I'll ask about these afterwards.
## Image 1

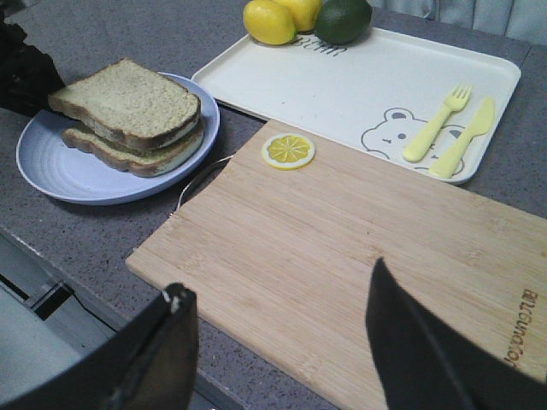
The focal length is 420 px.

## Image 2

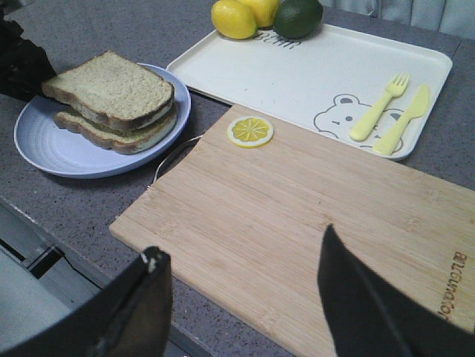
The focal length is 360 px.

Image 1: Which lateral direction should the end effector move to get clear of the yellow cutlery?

Left

